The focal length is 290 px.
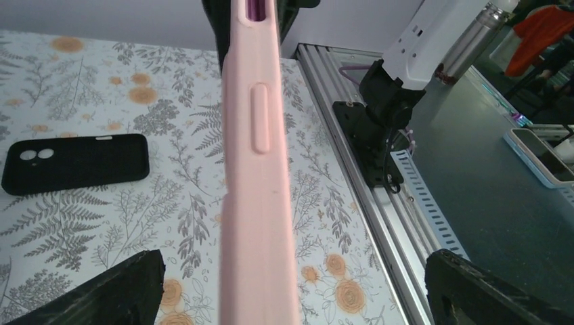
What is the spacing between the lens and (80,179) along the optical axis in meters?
0.357

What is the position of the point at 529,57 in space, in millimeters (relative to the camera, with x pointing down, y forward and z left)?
(-991, 2768, -2307)

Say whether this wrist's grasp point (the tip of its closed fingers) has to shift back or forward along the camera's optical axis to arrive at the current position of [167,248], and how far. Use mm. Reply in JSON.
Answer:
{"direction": "forward", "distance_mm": 242}

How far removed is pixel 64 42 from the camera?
1.643ft

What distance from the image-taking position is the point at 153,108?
463mm

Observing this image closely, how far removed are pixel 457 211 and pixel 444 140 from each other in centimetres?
18.1

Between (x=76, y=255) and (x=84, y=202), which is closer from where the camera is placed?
(x=76, y=255)

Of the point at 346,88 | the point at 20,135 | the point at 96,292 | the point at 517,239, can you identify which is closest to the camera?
the point at 96,292

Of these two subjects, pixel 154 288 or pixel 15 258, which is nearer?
pixel 154 288

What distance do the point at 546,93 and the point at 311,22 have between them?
125.98 inches

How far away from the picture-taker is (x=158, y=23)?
58.4cm

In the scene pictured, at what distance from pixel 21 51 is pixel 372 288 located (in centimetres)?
63.8

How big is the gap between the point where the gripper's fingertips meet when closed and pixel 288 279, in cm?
5.1

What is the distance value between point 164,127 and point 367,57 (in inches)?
21.57

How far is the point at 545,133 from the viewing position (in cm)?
71.4

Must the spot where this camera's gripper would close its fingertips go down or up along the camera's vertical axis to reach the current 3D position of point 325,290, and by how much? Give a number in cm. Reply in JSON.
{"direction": "down", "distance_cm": 12.3}

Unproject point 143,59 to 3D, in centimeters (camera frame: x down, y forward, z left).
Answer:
(-18.6, 52.9, 26.4)

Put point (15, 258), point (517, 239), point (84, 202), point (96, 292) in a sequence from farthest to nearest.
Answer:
1. point (517, 239)
2. point (84, 202)
3. point (15, 258)
4. point (96, 292)

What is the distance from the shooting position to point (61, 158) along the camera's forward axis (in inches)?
14.45

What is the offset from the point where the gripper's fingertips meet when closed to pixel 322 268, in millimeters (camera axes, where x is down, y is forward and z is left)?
(102, 280, -42)

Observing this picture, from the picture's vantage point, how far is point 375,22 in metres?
0.723

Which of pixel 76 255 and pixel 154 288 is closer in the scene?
pixel 154 288

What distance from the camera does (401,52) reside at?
0.408 metres

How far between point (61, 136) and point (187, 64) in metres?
0.248

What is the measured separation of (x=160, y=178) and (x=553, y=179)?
2.454 feet

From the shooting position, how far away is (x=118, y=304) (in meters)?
0.060

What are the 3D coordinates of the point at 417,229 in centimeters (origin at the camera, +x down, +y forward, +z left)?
(10.4, 45.1, -19.9)
